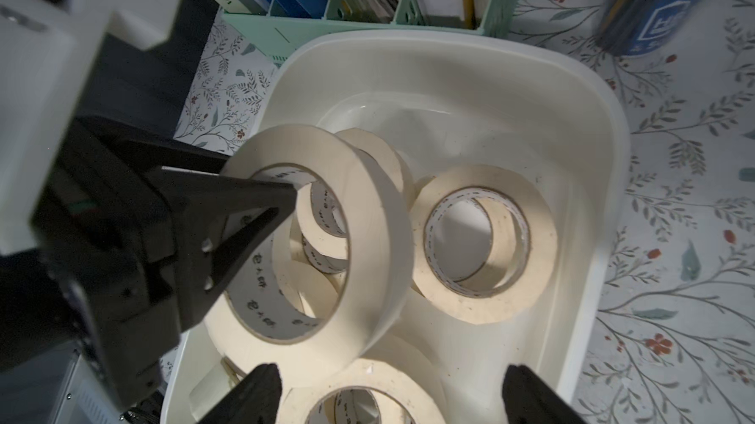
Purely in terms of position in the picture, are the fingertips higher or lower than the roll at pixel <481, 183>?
In the picture, the fingertips appear lower than the roll at pixel <481, 183>.

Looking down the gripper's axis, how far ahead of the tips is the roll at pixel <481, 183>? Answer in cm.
About 15.5 cm, forward only.

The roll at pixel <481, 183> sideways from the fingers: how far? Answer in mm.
For the roll at pixel <481, 183>: 68 mm to the right.

